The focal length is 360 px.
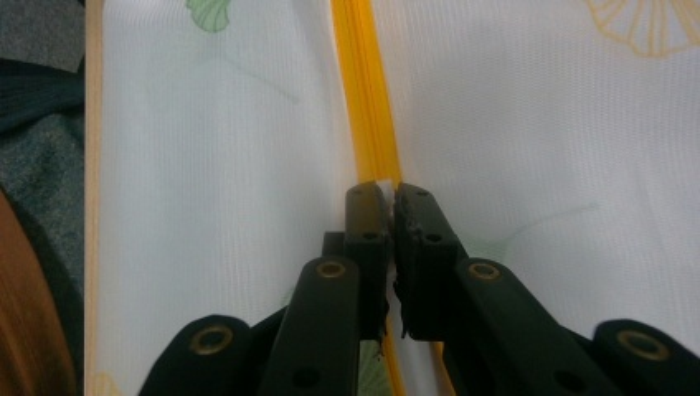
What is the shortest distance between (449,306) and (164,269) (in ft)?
0.26

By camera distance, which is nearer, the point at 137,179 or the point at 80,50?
the point at 137,179

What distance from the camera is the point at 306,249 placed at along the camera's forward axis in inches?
4.21

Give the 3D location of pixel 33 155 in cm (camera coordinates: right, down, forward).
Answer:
(-16.0, -2.1, 18.1)

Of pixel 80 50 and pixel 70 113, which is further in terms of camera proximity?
pixel 80 50

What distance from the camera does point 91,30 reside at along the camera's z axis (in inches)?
4.31

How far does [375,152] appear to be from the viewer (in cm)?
11.4

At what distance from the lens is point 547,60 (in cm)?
13.3

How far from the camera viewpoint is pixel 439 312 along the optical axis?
77mm

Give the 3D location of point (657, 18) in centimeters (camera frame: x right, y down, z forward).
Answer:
(12.1, -7.0, 14.0)

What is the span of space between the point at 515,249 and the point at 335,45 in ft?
0.28

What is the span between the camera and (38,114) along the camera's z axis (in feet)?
0.62

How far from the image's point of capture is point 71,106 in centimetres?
20.1

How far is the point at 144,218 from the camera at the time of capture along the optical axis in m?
0.10

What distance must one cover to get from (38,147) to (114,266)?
12.7 centimetres

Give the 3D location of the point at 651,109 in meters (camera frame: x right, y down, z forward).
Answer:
(0.115, -0.033, 0.135)

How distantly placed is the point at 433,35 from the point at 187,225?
0.10 metres

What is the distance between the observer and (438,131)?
4.67 inches

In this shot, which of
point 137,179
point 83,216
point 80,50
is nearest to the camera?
point 137,179

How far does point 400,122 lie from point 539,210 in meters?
0.05

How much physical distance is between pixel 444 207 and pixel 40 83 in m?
0.24

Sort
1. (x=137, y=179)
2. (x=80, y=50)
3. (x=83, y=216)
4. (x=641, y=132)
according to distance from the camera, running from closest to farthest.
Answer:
1. (x=137, y=179)
2. (x=641, y=132)
3. (x=83, y=216)
4. (x=80, y=50)

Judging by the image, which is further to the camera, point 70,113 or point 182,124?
point 70,113
